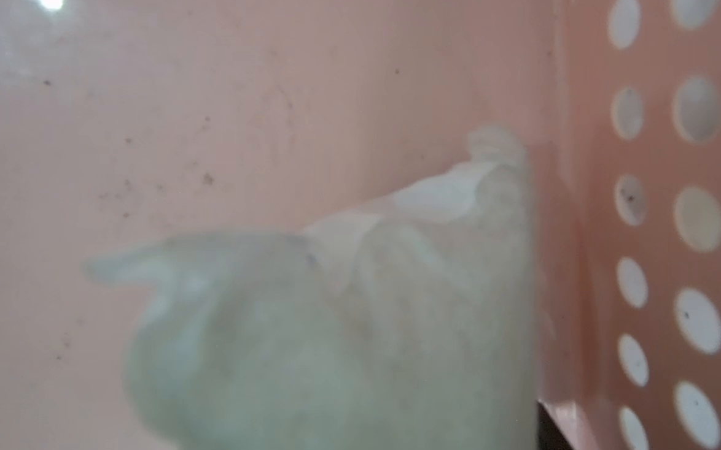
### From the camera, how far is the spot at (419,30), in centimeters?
Its depth is about 8.6 centimeters.

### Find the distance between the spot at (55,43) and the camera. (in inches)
It's 3.7 inches away.

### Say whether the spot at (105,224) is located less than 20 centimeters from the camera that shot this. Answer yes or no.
Yes

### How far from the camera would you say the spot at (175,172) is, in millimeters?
Close to 98 millimeters.

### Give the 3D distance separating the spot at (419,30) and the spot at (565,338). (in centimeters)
It's about 7.8 centimeters.

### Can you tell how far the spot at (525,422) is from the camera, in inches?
About 2.7 inches from the camera.

